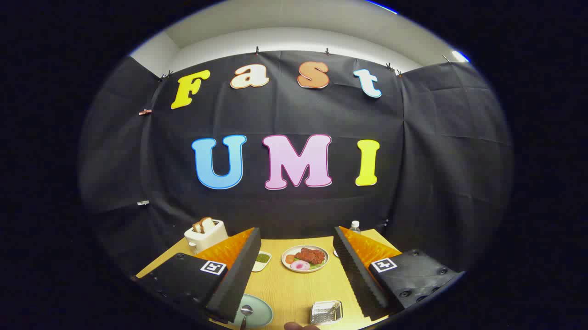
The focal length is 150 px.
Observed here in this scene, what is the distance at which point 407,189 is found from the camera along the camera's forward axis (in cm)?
84.6

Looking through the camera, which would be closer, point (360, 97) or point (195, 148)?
point (195, 148)

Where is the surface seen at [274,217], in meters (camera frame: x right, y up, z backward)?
(-0.125, -0.287, -0.778)

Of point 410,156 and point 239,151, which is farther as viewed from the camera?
point 410,156

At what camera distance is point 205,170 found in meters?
0.707

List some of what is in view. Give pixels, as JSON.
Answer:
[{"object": "pale green plate", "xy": [262, 308]}]

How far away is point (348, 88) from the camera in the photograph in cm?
78.2

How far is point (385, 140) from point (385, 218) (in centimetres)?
63.4

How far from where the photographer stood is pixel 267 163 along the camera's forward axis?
751 mm

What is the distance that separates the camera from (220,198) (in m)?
0.735

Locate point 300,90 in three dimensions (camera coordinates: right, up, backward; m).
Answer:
(0.018, 0.530, -0.747)

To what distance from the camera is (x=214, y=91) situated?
0.686 metres

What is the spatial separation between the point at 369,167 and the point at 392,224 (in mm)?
578

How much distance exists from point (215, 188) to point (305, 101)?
73.6 cm

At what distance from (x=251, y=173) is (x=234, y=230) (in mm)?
399

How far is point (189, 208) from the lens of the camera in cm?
71.7

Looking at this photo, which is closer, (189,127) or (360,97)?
(189,127)

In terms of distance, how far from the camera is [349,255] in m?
0.088
